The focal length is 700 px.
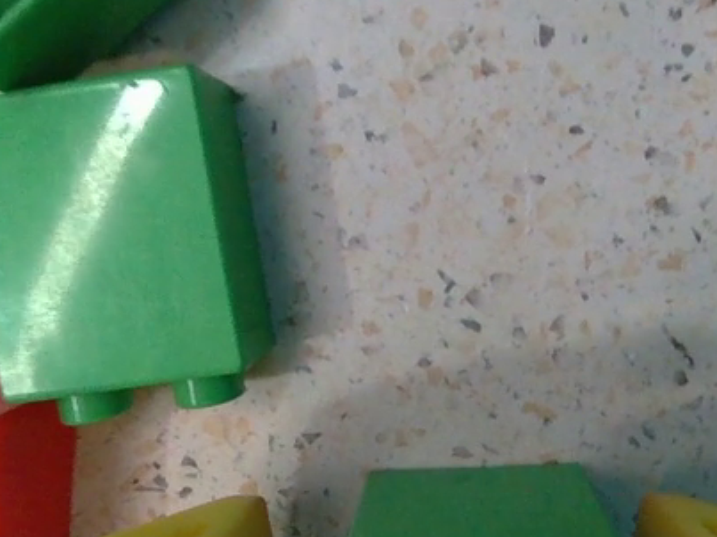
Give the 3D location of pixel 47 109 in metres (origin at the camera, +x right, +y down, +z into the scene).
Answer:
(-0.037, -0.019, 0.089)

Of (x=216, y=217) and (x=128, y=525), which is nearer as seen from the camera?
(x=216, y=217)

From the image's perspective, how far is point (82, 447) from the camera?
10.9 cm

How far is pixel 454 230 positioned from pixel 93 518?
0.069 metres

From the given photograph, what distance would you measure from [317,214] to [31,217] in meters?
0.036

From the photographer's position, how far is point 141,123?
0.287 ft

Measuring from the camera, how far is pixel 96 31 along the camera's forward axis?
0.092 metres

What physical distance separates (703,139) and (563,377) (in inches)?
1.55

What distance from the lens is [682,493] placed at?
3.84 inches

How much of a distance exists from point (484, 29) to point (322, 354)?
2.03 inches

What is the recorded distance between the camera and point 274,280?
0.102 metres

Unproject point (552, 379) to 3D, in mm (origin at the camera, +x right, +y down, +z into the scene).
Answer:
(28, 16, 99)

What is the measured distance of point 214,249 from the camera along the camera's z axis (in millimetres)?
88

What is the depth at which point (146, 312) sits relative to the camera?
9.0 centimetres

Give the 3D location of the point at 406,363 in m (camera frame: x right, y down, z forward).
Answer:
(0.007, 0.014, 0.101)

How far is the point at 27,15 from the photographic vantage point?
0.081 m

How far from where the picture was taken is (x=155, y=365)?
0.090 m

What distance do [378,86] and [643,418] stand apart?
6.1 centimetres

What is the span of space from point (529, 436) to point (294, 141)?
54 mm
